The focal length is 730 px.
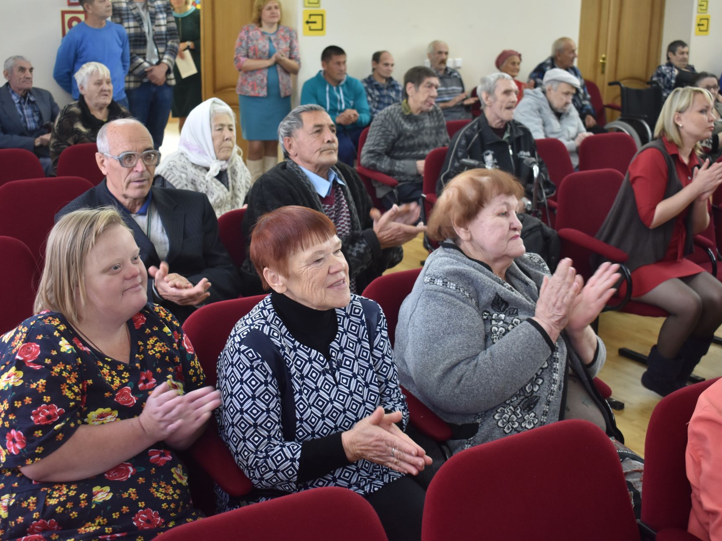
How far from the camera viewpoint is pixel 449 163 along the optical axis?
400cm

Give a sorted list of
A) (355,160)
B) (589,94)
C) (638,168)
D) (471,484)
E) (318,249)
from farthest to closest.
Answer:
(589,94) → (355,160) → (638,168) → (318,249) → (471,484)

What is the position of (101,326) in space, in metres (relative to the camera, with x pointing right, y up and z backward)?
(-0.57, -0.12, -1.61)

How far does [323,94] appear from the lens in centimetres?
624

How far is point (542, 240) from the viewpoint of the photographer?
3.38 m

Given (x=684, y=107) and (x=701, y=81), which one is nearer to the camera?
(x=684, y=107)

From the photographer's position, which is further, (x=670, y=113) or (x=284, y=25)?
(x=284, y=25)

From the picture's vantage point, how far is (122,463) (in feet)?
5.04

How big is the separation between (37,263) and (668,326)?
2.52 m

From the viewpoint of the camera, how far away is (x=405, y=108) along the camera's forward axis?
4.92 metres

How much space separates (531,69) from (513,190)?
5950 millimetres

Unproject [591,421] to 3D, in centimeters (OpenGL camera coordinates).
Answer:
(66, -43, -211)

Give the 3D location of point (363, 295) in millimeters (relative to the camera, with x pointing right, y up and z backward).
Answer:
(8, -77, -2239)

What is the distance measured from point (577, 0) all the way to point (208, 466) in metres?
7.34

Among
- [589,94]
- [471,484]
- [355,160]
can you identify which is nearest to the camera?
[471,484]

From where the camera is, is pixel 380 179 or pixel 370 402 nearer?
pixel 370 402

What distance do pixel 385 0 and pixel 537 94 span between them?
2.13m

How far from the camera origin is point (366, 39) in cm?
683

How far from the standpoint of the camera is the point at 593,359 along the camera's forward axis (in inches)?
83.4

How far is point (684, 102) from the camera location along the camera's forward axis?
3.23 metres

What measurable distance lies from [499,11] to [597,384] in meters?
6.06

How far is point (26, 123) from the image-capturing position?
5275mm

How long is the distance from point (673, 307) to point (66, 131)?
351 cm
